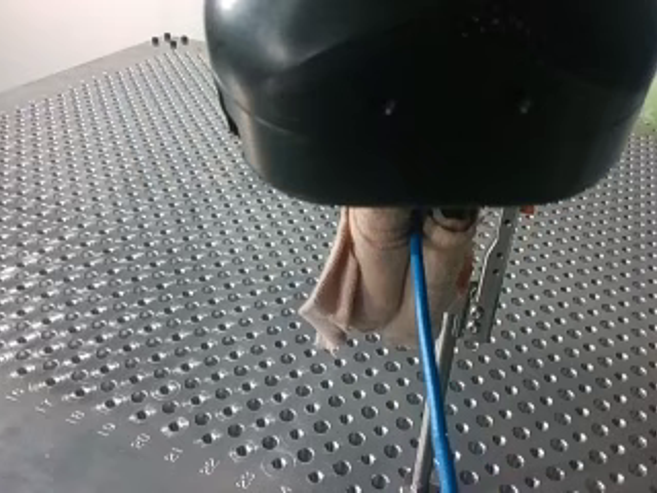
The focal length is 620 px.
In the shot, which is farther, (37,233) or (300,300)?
(37,233)

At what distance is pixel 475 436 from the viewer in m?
0.326

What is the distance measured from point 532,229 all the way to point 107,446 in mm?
366

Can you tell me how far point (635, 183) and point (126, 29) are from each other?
4.388 ft

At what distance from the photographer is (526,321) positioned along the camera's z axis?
41.1 centimetres

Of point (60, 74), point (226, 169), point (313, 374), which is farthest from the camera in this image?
point (60, 74)

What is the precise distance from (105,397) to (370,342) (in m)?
0.155

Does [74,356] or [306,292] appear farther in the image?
[306,292]

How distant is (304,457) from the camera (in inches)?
12.53

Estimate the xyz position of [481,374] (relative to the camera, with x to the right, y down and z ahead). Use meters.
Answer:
(0.091, 0.077, 0.366)

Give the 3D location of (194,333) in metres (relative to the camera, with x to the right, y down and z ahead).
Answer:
(-0.084, 0.055, 0.394)

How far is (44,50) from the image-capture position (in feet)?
5.606

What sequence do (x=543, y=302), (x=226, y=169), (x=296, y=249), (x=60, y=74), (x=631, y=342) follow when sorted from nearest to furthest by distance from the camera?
(x=631, y=342) < (x=543, y=302) < (x=296, y=249) < (x=226, y=169) < (x=60, y=74)

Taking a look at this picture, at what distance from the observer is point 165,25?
57.93 inches

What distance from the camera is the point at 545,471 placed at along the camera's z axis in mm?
308

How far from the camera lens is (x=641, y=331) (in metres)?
0.407

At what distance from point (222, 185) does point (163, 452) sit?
298 mm

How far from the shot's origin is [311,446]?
0.320m

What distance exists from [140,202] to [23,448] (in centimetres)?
26.0

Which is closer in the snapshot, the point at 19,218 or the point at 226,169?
the point at 19,218

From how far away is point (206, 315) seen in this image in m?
0.409

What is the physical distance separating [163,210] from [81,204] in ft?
0.220

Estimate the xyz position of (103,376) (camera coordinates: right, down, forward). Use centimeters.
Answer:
(-12.6, 7.4, 35.9)
